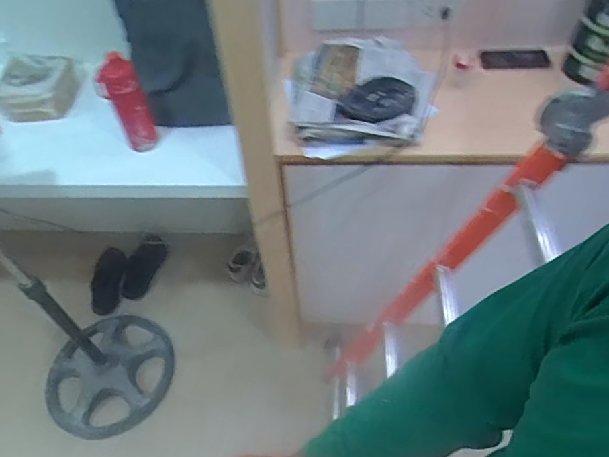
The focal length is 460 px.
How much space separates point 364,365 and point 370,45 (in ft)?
2.828

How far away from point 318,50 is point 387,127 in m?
0.289

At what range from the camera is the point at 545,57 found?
100.6 cm

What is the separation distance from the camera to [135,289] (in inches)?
63.12

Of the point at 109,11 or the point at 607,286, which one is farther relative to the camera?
the point at 109,11

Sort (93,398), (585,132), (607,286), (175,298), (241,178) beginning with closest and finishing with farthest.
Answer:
1. (607,286)
2. (585,132)
3. (241,178)
4. (93,398)
5. (175,298)

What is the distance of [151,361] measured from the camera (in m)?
1.497

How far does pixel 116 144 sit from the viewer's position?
102.8 centimetres

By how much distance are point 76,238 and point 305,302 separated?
957 millimetres

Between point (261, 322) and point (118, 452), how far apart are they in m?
0.570

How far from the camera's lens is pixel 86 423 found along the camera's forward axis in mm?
1402

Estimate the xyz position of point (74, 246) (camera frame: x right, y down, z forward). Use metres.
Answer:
(-0.873, 0.068, 1.745)

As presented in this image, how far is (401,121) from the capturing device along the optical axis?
3.014ft

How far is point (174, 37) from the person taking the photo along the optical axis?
1014 millimetres

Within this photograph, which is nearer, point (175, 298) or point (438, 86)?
point (438, 86)

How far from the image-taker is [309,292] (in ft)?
4.264

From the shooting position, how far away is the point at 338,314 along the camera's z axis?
1.395m

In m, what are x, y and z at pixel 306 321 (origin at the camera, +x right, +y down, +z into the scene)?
(0.007, 0.306, 1.511)

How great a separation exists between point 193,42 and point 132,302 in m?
0.960

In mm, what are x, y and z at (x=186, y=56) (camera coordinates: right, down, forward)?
(-266, -388, 1041)

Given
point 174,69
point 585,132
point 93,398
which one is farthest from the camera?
point 93,398

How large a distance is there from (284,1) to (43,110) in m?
0.615

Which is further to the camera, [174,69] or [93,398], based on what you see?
[93,398]
